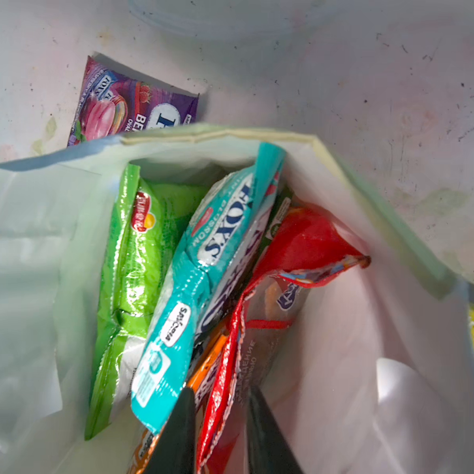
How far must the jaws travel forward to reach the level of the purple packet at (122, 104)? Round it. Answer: 0.29 m
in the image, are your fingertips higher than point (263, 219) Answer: no
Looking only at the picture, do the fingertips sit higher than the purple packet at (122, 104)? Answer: no
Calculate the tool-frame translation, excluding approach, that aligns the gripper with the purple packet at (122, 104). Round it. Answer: 0.11 m to the left, 0.09 m up
